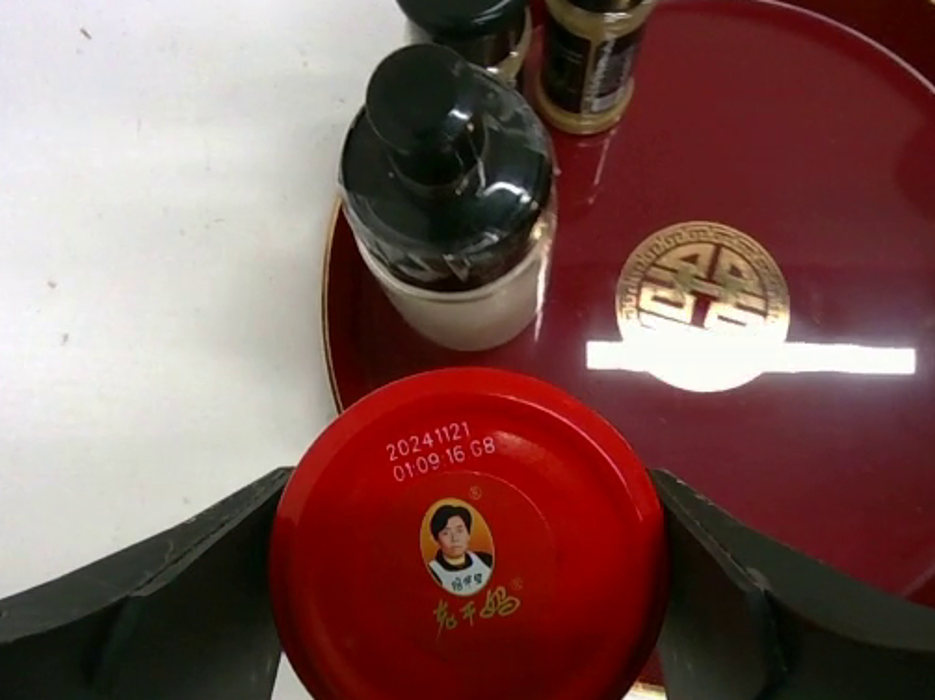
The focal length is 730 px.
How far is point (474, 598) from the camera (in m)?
0.116
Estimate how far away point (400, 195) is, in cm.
18.6
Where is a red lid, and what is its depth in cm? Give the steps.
Position in the image: (467, 570)
Edge pixels: (303, 459), (632, 678)
Size in pixels = sqrt((632 - 303)**2 + (678 - 459)**2) = 395 px
Real size ~ 6.4 cm
Depth = focal length * real size / size in pixels = 730 * 6.4 / 395 = 11.8 cm
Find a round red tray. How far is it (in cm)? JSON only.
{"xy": [828, 285], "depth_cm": 29.7}
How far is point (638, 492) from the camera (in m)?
0.119
